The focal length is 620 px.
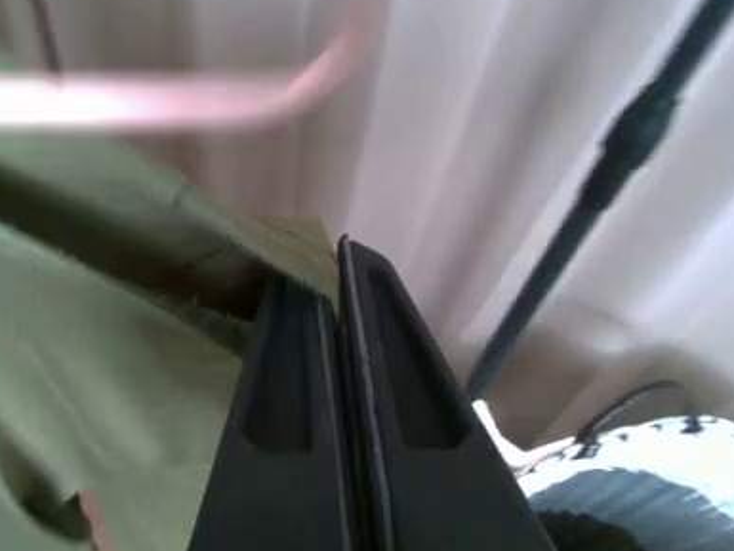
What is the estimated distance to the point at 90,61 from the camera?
0.69 m

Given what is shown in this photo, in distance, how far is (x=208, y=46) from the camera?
0.65 meters

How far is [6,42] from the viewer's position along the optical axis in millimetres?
650

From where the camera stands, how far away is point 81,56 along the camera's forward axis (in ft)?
2.27

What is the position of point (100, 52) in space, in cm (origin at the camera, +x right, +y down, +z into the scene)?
(-30.9, -26.0, 68.0)

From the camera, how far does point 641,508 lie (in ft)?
3.03

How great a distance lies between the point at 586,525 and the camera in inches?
39.32

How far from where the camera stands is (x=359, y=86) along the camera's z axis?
0.66m

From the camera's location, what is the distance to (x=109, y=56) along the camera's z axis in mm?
682

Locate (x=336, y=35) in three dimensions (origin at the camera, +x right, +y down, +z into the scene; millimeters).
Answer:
(-31, -241, 620)

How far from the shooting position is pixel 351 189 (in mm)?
782
